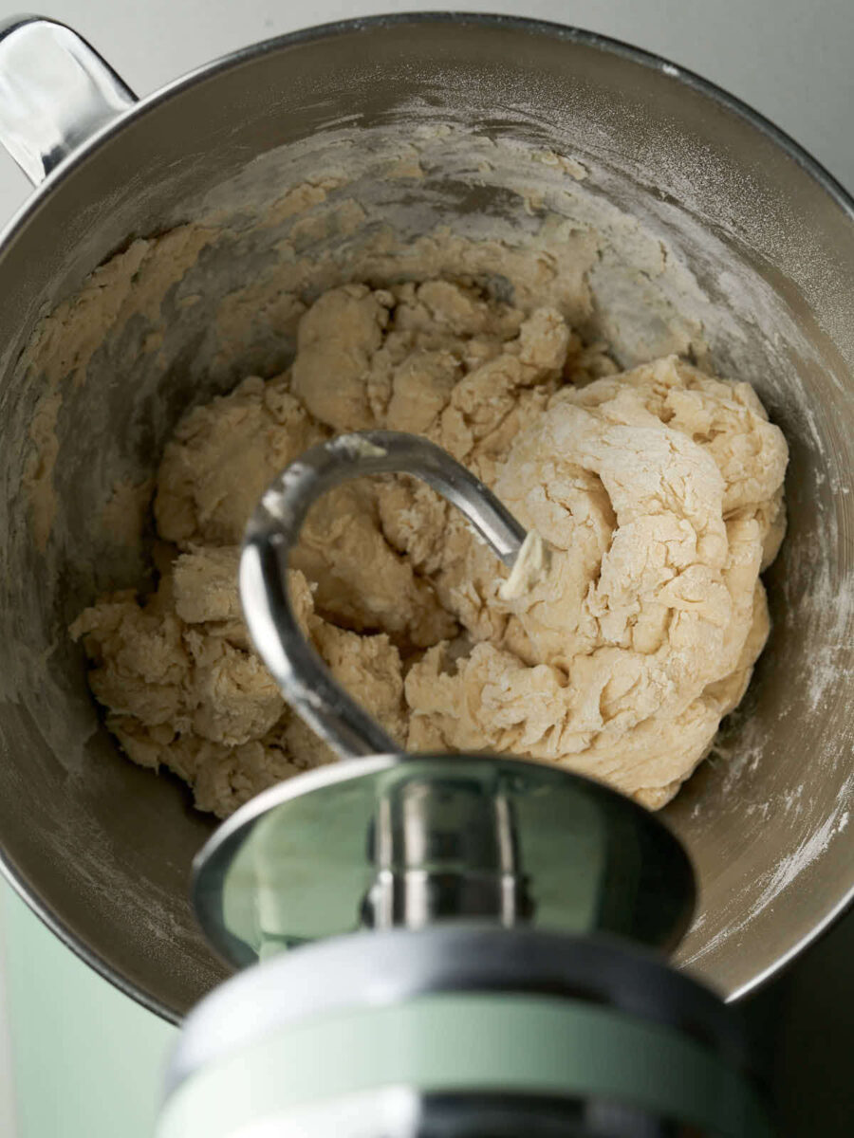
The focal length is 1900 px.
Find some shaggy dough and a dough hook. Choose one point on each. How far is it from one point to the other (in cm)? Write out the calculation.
Shaggy dough: at (436, 588), depth ≈ 53.8 cm
Dough hook: at (403, 798), depth ≈ 31.4 cm
Difference in the image plane ≈ 3.3 cm
Depth difference = 53.8 - 31.4 = 22.4 cm
Distance = sqrt(difference in the image plane^2 + depth difference^2) = sqrt(3.3^2 + 22.4^2) = 22.6 cm
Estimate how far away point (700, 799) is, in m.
0.513
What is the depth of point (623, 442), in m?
0.497
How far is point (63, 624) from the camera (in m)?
0.494
